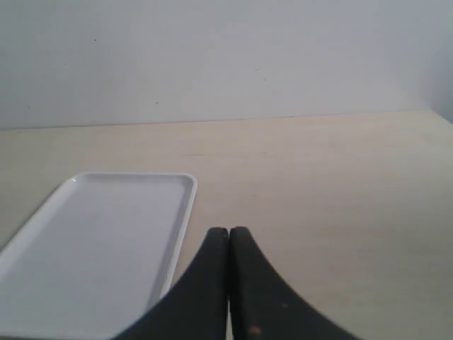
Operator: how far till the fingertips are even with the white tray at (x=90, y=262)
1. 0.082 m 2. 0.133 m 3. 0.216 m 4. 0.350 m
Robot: 3.
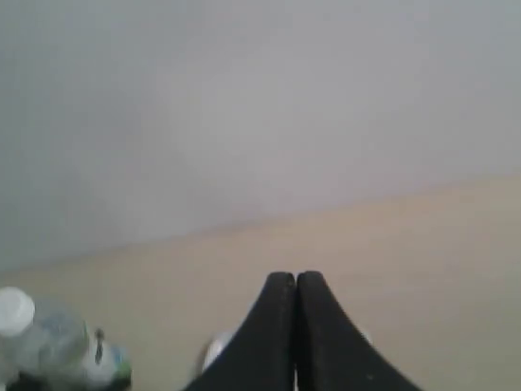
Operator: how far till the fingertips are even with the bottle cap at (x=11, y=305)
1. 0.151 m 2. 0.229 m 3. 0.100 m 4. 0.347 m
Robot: 2.
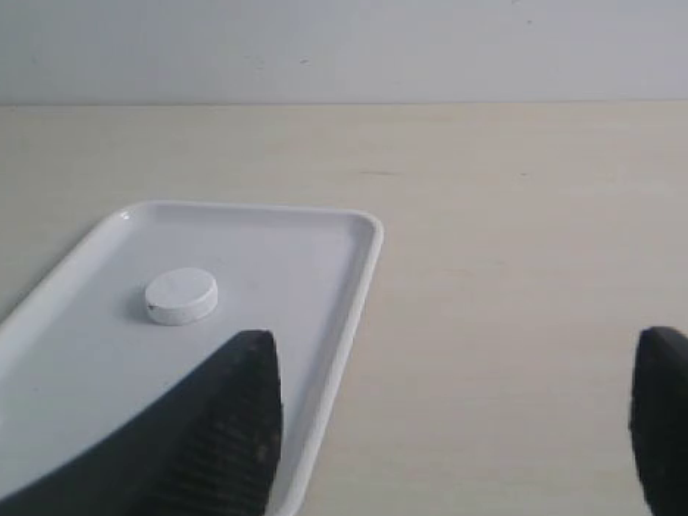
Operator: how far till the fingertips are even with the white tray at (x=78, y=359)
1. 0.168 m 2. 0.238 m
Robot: 2.
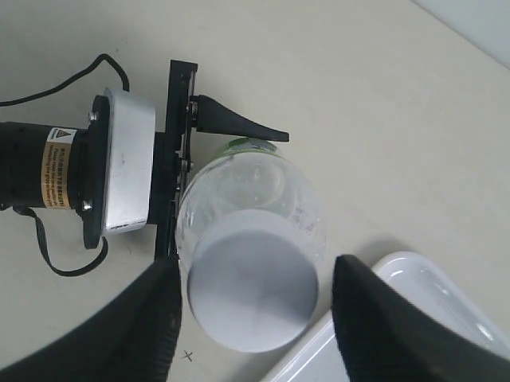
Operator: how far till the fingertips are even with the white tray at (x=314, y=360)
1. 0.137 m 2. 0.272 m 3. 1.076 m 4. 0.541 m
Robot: 1.
